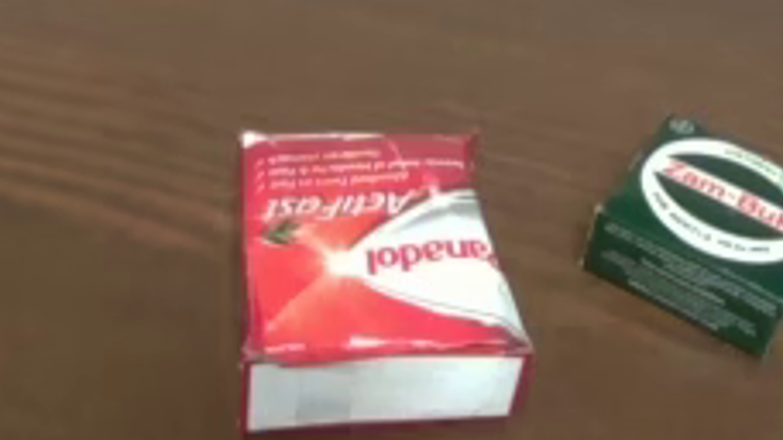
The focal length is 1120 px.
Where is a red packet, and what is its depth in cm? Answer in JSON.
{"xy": [386, 338], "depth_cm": 26.7}
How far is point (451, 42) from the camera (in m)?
0.429
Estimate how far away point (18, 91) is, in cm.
36.2
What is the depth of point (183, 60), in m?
0.391
